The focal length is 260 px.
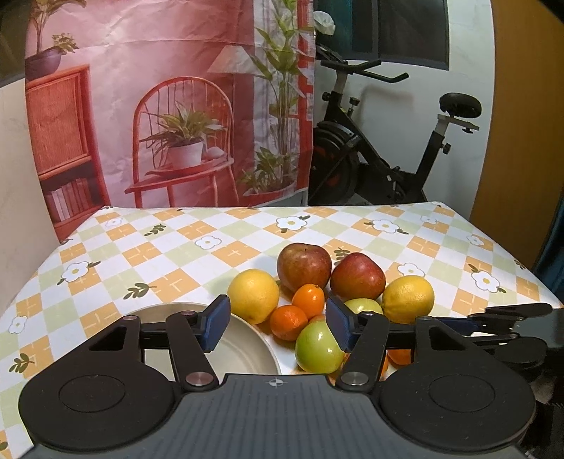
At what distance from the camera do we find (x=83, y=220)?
0.666m

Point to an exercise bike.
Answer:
(376, 173)

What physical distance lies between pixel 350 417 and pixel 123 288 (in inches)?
13.95

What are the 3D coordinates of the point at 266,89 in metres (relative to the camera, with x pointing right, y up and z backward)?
(-0.047, 0.642, -1.008)

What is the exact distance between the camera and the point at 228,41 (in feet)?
2.553

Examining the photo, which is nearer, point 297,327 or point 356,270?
point 297,327

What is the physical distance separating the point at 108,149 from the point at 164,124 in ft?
0.690

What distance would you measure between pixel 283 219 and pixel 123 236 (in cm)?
30.9

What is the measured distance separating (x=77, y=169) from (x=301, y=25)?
45.10 inches

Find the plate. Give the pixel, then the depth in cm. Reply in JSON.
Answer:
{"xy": [243, 349], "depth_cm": 23.8}

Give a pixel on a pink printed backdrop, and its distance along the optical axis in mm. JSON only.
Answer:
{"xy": [158, 105], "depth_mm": 723}

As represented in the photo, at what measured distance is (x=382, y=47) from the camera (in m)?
1.232

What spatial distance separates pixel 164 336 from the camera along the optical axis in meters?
0.090

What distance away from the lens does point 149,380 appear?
0.181 feet

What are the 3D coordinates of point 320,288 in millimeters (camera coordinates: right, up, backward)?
(47, -54, -280)

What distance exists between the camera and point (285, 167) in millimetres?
1272

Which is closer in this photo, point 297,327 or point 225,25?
point 297,327

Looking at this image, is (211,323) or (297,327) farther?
(297,327)

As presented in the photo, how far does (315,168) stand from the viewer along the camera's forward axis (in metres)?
1.473

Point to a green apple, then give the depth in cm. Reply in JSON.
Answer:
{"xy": [319, 346], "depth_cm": 20.8}

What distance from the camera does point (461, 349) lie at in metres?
0.065
